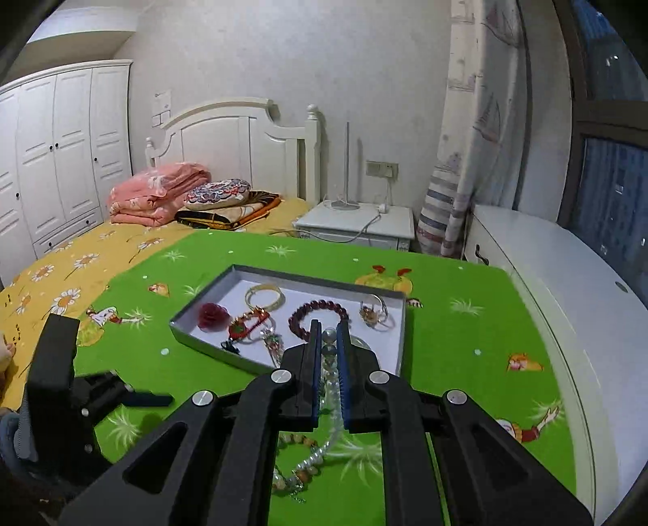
### Depth to the spot at pixel (341,304), please. Give it in centimeters.
36.8 centimeters

### From the camera, how far is the red flower near (211,316)? Give it in centimeters.
31.6 centimeters

### the camera and the nightstand near (357,223) less than 90 centimeters apart? Reply YES or NO.
NO

